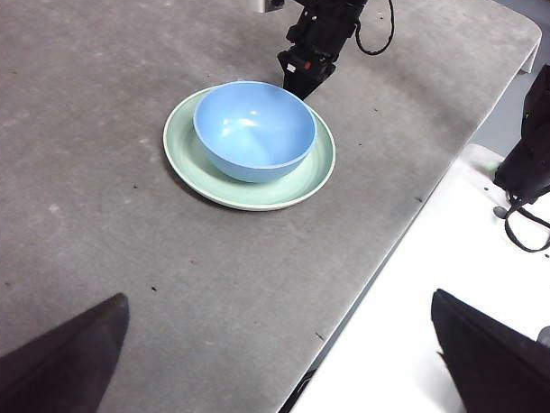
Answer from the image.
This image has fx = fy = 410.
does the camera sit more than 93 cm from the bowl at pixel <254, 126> no
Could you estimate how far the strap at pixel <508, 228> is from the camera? 48.0 cm
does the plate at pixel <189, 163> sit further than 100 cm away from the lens no
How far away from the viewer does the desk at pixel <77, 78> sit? 53.2 cm
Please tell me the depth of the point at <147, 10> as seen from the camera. 64.6 cm
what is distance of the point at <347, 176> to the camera 50.2 cm
